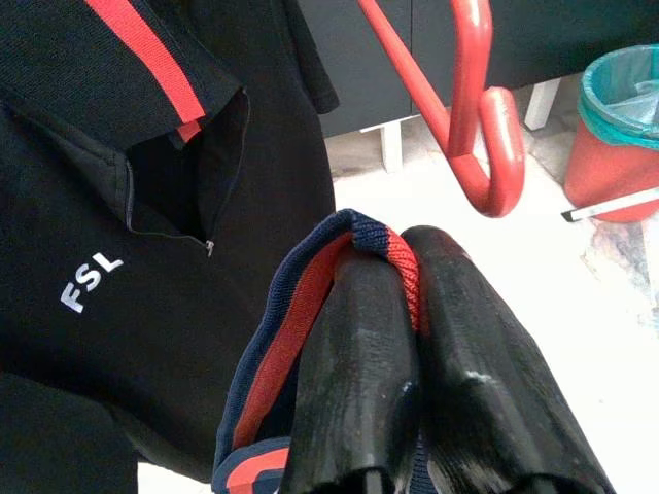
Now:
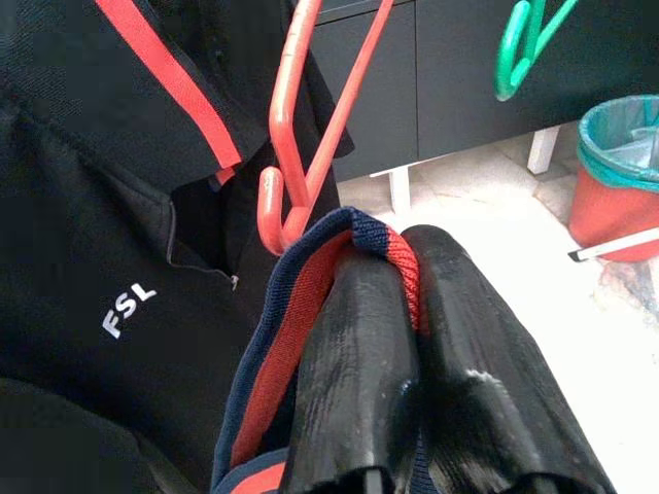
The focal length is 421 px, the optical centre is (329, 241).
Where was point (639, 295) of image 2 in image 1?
[630, 256]
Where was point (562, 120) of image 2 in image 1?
[564, 73]
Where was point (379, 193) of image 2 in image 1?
[370, 150]
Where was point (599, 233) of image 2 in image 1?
[595, 192]
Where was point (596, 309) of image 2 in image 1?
[586, 270]
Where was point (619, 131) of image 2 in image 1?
[623, 84]
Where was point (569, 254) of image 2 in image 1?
[563, 214]
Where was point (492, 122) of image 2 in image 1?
[490, 74]
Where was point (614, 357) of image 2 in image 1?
[601, 318]
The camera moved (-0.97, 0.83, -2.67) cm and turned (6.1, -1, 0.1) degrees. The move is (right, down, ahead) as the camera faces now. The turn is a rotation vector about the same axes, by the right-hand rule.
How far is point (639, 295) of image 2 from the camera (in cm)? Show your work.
In image 1: (630, 256)
Lens distortion: small
With the camera's turn undone = (630, 256) rotated by (-6.1, 1, -0.1) degrees = (644, 301)
Disparity in y = 301 − 295 = 6 px, too small to triangulate
Estimated depth ≈ 84.3 cm
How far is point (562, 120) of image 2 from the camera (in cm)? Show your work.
In image 1: (564, 73)
Lens distortion: small
With the camera's turn undone = (564, 73) rotated by (-6.1, 1, -0.1) degrees = (565, 121)
Disparity in x = 565 − 562 = 3 px, too small to triangulate
Estimated depth ≈ 89.4 cm
